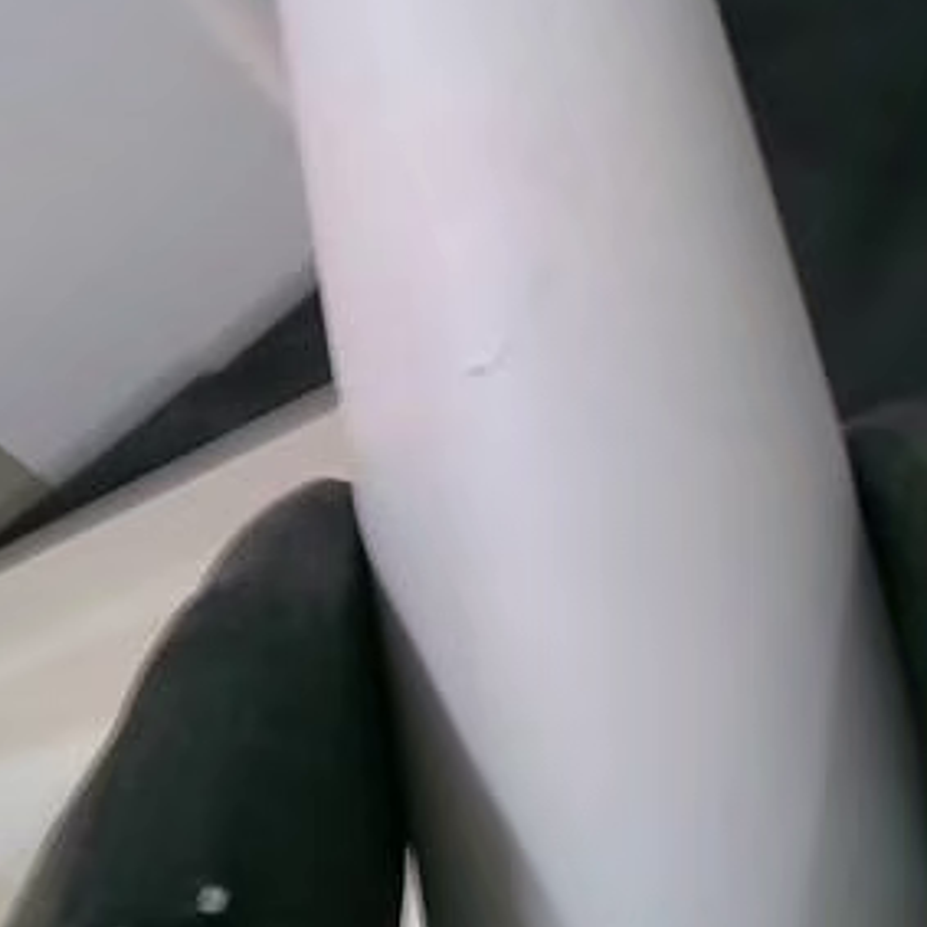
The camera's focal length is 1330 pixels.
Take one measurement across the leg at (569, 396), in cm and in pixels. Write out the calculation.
Real size: about 3.0 cm
Endpoints: (347, 429), (817, 361)
Size in the image = sqrt((817 - 347)^2 + (429 - 361)^2) = 475 px
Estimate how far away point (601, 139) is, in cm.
8.1
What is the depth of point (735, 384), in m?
0.079
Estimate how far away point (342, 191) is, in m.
0.084
